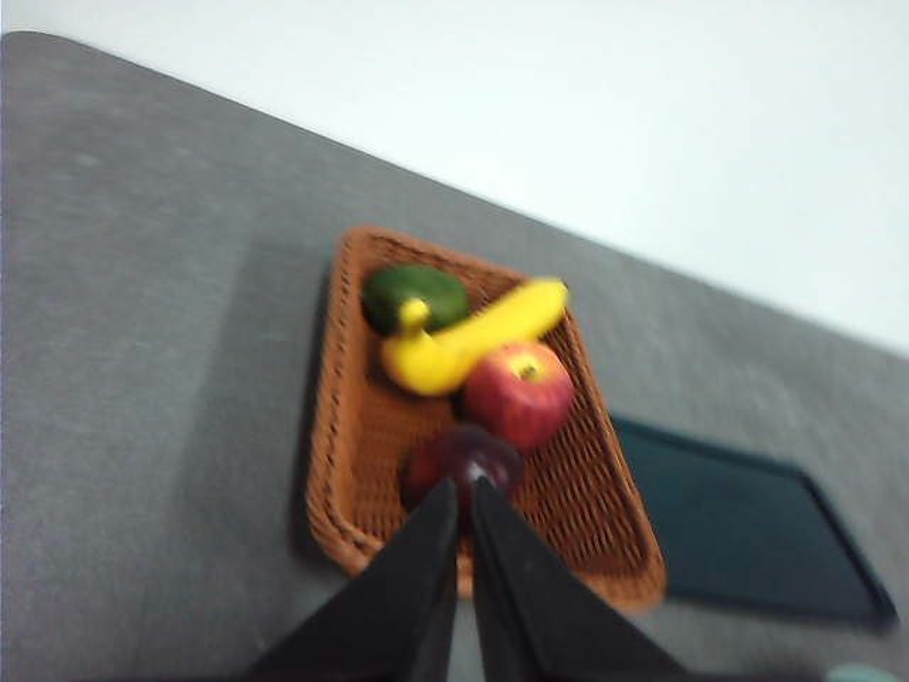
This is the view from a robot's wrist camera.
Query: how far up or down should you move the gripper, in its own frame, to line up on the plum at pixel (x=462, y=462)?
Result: The TCP, moving up or down in the gripper's frame to center on the plum at pixel (x=462, y=462), needs to go 10.9 cm down.
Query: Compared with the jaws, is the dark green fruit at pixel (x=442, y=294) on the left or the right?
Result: Going by the photo, left.
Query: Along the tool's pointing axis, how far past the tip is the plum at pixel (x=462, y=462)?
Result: Close to 19.3 cm.
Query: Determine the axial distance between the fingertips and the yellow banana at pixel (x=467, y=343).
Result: 30.8 cm along the approach axis.
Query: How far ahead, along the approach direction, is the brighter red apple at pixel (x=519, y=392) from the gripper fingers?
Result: 25.6 cm in the pointing direction.
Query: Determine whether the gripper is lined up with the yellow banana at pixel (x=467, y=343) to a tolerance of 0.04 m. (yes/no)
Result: No.
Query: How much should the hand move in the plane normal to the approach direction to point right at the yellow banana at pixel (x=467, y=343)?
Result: To center the yellow banana at pixel (x=467, y=343) on the tool axis, the gripper moves 0.1 cm right and 8.4 cm down.
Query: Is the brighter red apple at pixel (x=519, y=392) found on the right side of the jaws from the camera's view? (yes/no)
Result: Yes.
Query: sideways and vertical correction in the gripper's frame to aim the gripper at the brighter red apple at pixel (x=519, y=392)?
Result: Shift 3.2 cm right and 9.8 cm down.
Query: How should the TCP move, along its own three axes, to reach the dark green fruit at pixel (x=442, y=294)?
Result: Shift 1.8 cm left, 5.9 cm down and 34.1 cm forward.
